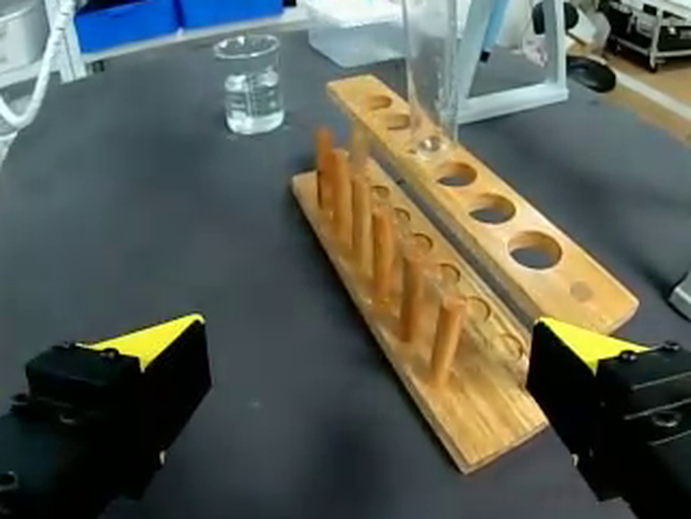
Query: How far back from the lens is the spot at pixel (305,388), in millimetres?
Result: Looks like 229mm.
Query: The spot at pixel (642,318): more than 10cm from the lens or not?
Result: Yep
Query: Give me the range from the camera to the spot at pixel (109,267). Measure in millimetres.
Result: Maybe 296mm.
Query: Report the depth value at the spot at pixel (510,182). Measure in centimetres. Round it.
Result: Somewhere near 34cm.
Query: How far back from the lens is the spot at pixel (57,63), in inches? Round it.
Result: The camera is 57in from the spot at pixel (57,63).
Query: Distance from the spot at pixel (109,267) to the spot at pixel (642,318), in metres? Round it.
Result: Around 0.35m, point to point.
